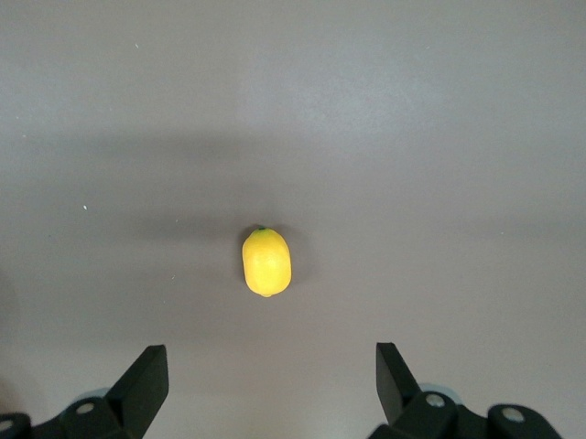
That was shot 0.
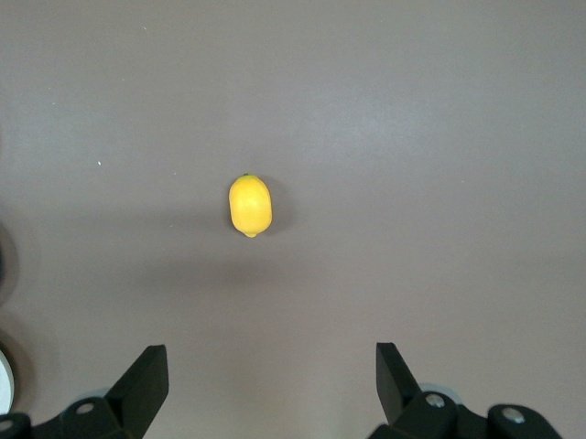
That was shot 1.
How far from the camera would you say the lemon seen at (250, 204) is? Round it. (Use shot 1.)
50 cm
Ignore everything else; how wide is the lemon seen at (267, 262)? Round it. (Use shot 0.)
6 cm
